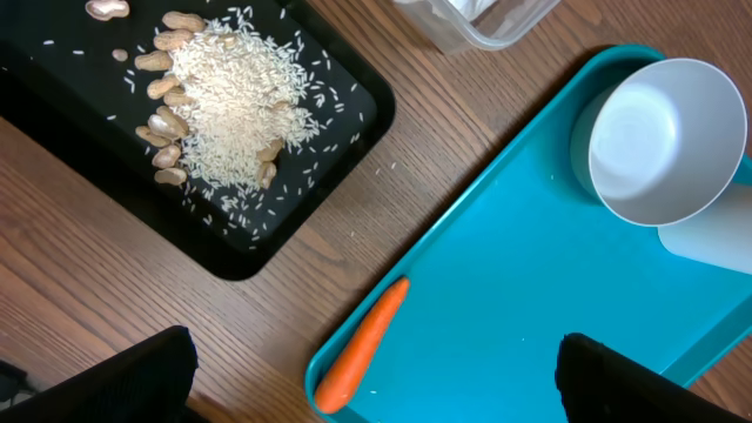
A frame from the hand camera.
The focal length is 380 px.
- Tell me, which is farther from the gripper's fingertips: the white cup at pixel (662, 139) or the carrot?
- the white cup
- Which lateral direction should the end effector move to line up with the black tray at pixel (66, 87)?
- left
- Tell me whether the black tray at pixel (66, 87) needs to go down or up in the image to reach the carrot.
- down
